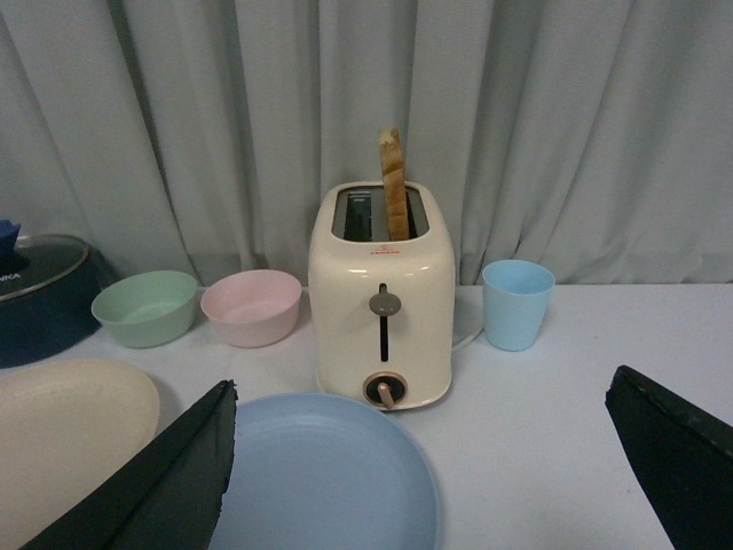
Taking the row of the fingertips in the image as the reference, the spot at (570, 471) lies below it.
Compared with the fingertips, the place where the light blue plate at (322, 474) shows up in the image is lower.
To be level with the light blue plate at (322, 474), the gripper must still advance 17.0 cm.
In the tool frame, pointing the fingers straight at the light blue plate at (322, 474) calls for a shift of 4.6 cm left and 25.9 cm down.
